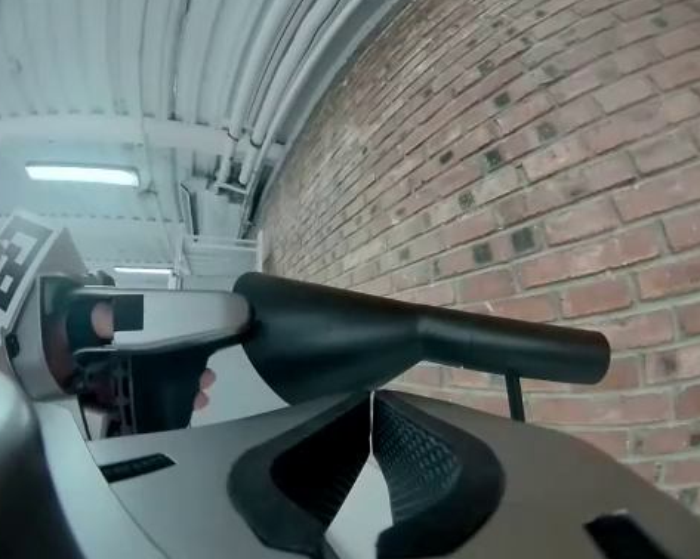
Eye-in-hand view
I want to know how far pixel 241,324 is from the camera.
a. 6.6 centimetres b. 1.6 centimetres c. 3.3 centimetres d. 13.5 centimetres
d
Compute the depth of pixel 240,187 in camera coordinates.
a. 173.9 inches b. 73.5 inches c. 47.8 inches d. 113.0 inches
b
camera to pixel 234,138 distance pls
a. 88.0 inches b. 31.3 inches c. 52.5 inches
c
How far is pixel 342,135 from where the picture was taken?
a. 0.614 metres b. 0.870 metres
b
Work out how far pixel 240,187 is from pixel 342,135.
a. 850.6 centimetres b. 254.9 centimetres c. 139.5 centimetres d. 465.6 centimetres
c
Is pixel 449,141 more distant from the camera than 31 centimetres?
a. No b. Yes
b
